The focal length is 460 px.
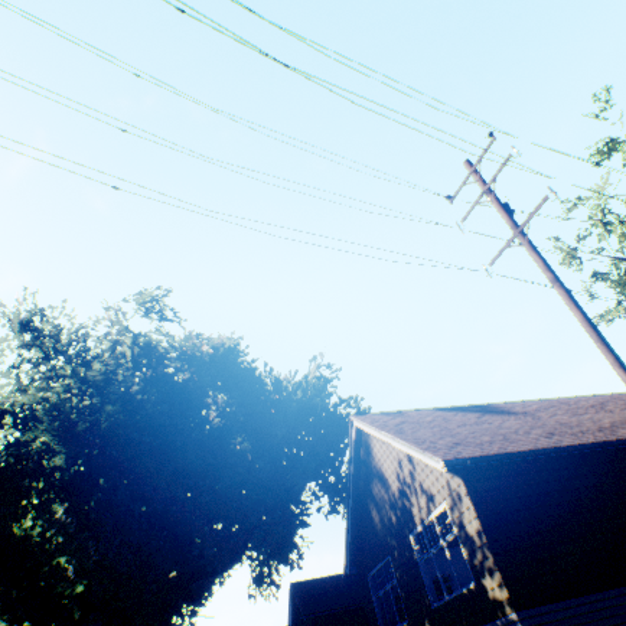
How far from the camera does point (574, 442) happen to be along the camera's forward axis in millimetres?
13245

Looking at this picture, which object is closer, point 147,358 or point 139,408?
point 139,408

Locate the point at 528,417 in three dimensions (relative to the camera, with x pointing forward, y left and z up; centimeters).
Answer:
(1701, -802, -397)

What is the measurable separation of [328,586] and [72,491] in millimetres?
16655

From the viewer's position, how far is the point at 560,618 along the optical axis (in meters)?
10.1

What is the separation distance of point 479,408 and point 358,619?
16428mm

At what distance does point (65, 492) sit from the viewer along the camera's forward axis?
26.2 m

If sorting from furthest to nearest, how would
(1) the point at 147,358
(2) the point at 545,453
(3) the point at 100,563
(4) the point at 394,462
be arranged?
(1) the point at 147,358
(3) the point at 100,563
(4) the point at 394,462
(2) the point at 545,453

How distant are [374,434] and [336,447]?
19.8 m

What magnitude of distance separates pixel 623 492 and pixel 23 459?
92.3ft

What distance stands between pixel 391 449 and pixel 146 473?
20944mm

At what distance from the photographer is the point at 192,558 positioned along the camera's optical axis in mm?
29004

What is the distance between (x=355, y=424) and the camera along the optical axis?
59.8 ft

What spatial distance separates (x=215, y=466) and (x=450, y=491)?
26590mm

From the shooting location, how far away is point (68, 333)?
31684mm

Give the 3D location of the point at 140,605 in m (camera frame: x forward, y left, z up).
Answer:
(26.17, 9.73, -16.64)

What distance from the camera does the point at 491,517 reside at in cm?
1138

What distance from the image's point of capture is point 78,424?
27191mm

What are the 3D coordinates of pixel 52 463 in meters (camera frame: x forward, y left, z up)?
(28.76, 16.09, -9.46)

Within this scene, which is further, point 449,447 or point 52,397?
point 52,397

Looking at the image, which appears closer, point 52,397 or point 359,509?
point 359,509

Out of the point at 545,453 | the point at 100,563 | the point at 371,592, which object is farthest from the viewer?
the point at 100,563

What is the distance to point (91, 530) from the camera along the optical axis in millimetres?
29805
